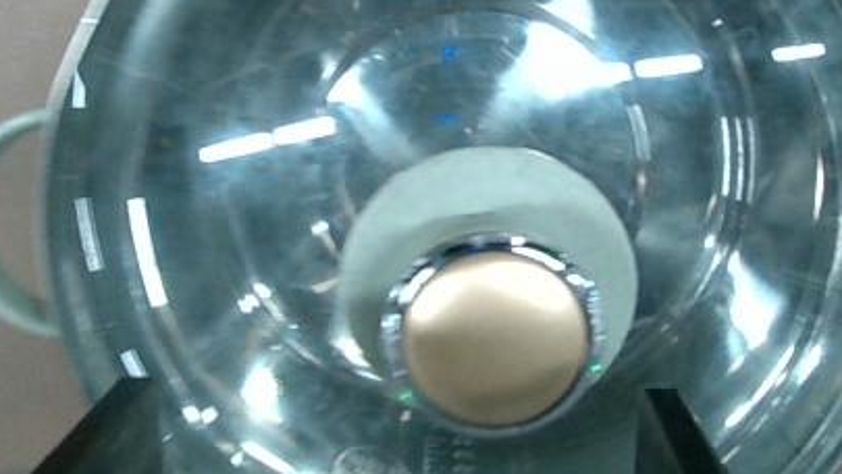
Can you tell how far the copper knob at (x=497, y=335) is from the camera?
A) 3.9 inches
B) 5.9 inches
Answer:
B
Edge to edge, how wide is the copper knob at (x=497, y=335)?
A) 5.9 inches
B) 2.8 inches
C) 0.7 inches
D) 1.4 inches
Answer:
D
